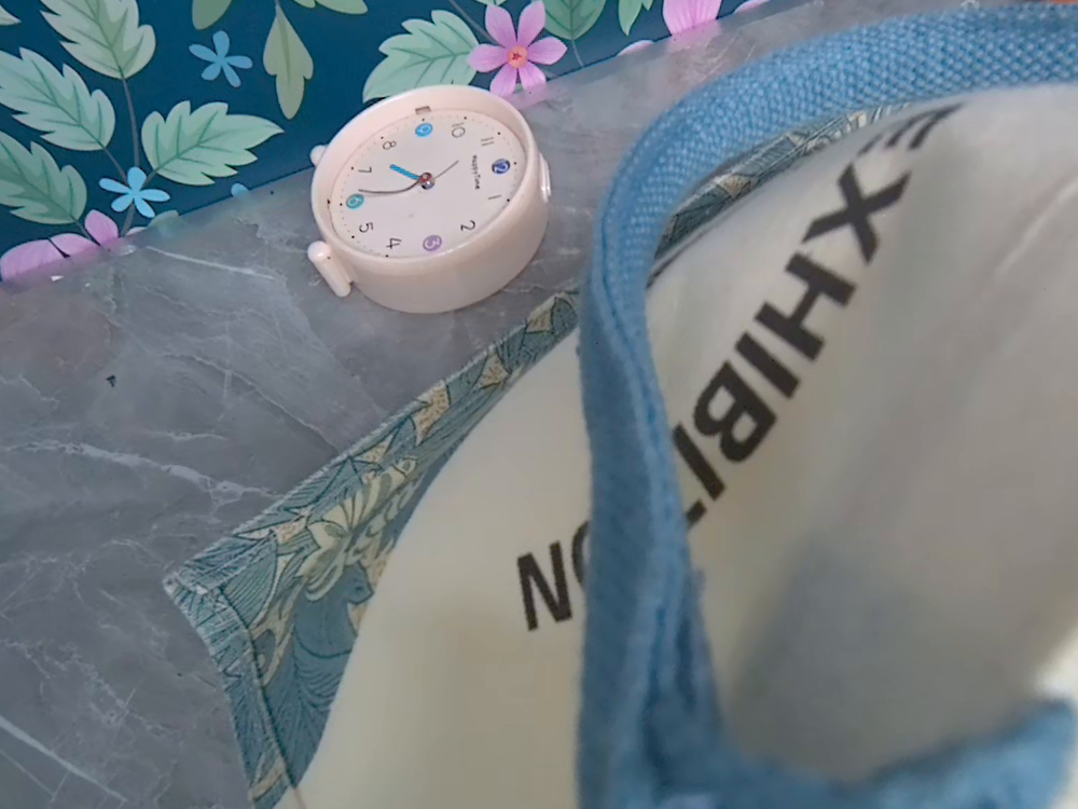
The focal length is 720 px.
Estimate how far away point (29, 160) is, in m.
0.421
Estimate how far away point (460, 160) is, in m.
0.404
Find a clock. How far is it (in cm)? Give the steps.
Location: (430, 178)
Edges: (310, 193), (547, 204)
Size in the image = √((547 - 310)² + (204 - 193)²) = 237 px
Actual size ≈ 13.1 cm
Distance from the camera = focal length × actual size / size in the image = 720 × 13.1 / 237 = 39.8 cm
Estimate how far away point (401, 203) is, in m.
0.395
